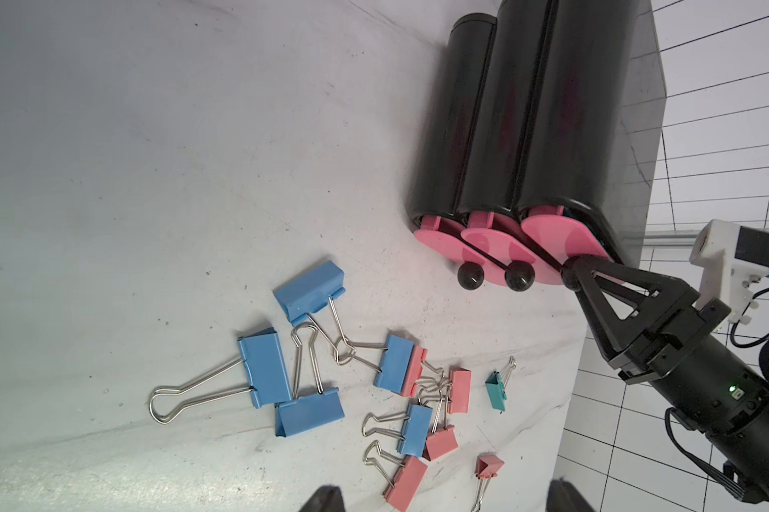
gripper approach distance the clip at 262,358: 138mm
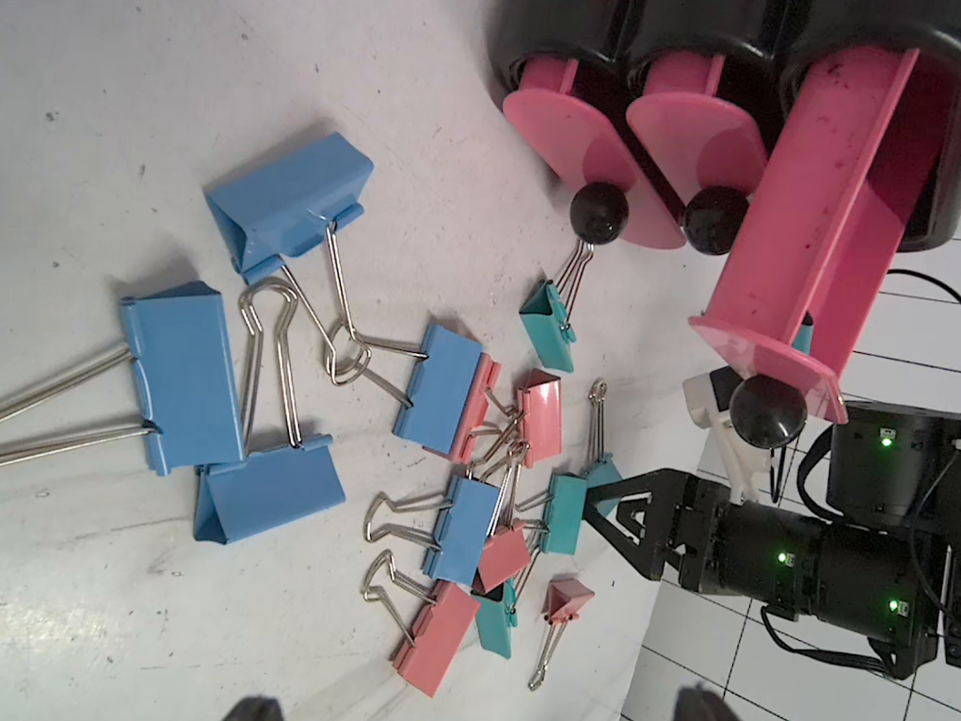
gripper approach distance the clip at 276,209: 130mm
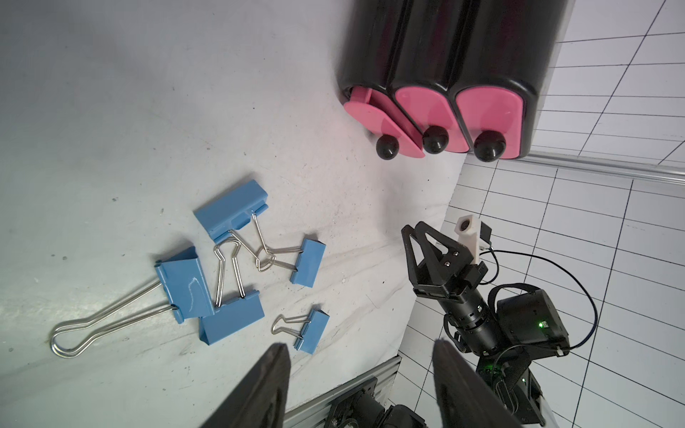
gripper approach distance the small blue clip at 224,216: 105mm
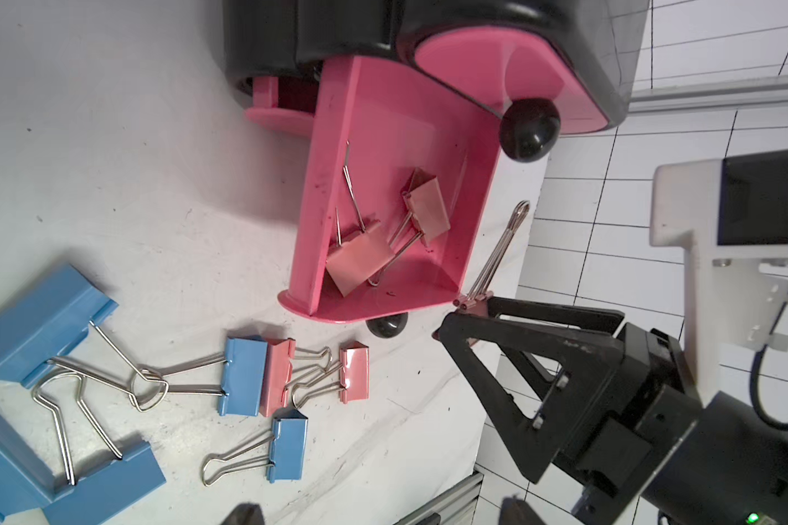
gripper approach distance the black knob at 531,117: 140mm
